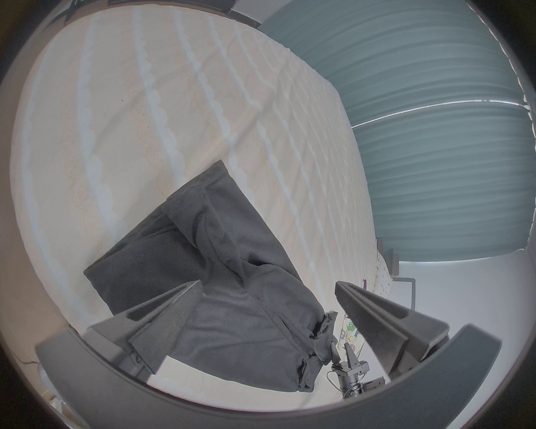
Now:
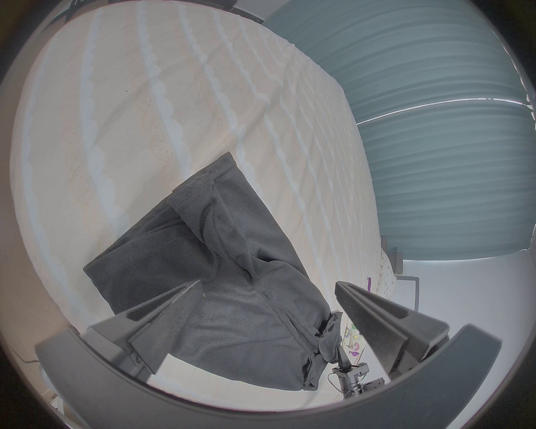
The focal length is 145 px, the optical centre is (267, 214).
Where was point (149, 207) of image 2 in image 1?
[145, 213]
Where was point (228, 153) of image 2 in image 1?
[220, 161]
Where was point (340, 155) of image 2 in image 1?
[334, 159]
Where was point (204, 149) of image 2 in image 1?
[197, 157]
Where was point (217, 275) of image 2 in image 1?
[209, 278]
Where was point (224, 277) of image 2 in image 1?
[217, 280]
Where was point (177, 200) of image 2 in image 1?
[171, 208]
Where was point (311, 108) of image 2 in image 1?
[305, 113]
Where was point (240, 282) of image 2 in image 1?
[232, 285]
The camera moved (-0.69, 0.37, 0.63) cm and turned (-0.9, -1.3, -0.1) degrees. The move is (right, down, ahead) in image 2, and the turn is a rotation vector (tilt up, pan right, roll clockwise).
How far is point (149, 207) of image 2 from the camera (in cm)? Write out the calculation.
Match in image 1: (145, 213)
Lens distortion: too large to triangulate
Estimated depth ≈ 10.1 cm
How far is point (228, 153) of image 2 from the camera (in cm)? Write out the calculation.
Match in image 1: (220, 161)
Lens distortion: small
Without the rotation = (220, 161) rotated by (0.9, 1.3, 0.1) degrees = (223, 159)
Parallax in y = 159 − 153 = 6 px, too small to triangulate
Estimated depth ≈ 14.6 cm
